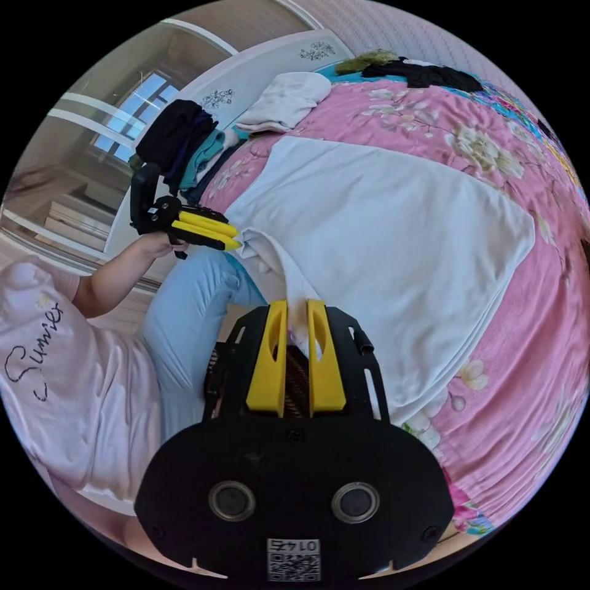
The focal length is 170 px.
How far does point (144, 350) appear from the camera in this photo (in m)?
0.253

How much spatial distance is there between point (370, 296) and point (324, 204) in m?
0.153

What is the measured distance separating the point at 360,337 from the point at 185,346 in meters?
0.387

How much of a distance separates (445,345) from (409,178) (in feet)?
0.739

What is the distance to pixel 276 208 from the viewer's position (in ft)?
0.940

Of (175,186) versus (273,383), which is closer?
(273,383)

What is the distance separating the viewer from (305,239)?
229 millimetres

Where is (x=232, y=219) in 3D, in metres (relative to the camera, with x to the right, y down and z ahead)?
(-0.145, -0.188, 0.359)

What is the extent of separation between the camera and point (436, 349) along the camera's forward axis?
0.128m

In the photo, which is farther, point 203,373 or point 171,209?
point 203,373

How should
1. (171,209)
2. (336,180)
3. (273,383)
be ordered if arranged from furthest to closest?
(336,180)
(171,209)
(273,383)

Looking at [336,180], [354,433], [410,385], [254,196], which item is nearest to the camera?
[354,433]

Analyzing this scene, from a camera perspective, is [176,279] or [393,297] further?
[176,279]

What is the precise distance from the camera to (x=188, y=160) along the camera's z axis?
462 mm

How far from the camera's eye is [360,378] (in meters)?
0.066

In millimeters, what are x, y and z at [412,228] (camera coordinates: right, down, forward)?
(137, -83, 163)

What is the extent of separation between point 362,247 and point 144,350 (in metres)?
0.414

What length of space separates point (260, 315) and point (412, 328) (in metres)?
0.145

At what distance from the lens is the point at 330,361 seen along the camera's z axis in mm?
74

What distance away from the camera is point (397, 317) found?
0.155 m

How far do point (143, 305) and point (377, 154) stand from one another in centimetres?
180.6

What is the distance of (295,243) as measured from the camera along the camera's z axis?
0.237 m

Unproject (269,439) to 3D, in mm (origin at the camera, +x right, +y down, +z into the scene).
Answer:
(-8, 43, 43)
